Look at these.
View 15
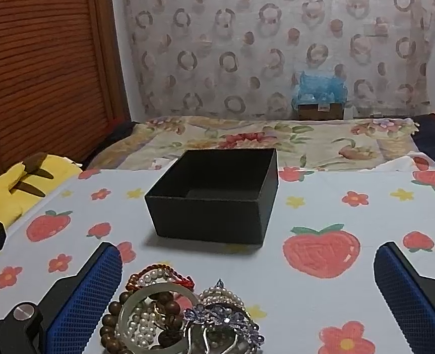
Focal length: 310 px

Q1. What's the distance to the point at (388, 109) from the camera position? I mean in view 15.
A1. ~1.92 m.

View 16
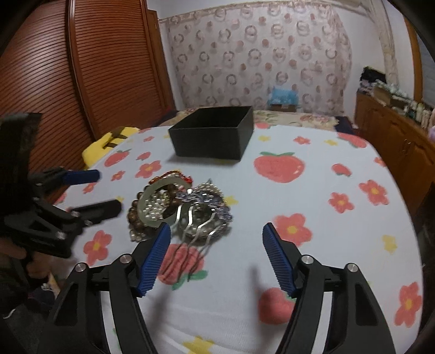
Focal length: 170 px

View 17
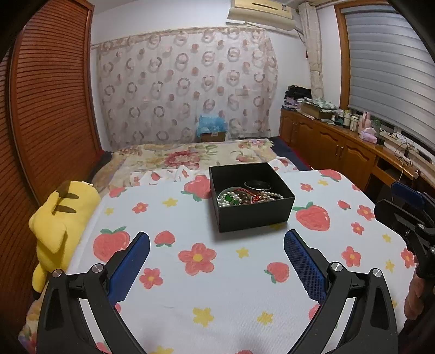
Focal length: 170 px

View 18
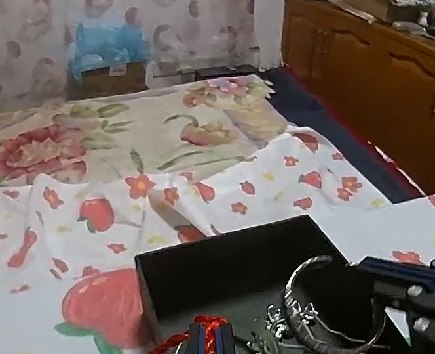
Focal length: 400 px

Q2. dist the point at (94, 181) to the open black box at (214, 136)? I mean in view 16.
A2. ~0.20 m.

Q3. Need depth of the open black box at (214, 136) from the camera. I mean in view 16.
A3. ~0.26 m.

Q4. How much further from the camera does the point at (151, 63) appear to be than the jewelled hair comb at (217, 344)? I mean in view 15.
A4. ~2.09 m.

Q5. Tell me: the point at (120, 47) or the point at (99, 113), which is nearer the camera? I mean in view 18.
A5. The point at (99, 113).

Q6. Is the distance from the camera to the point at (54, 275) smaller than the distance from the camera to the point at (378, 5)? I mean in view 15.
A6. Yes.

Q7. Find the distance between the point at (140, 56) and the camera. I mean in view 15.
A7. ~2.31 m.

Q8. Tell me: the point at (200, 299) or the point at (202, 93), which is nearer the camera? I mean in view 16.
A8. The point at (200, 299).

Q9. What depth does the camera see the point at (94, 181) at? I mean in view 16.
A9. ~0.20 m.

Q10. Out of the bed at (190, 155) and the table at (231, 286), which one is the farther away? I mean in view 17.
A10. The bed.

